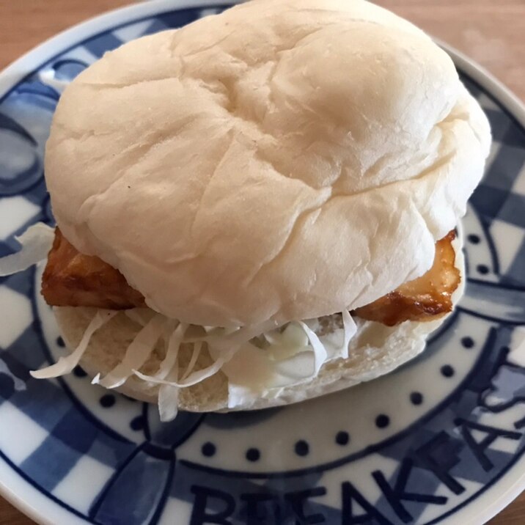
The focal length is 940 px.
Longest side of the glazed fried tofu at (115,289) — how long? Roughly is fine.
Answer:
9 centimetres
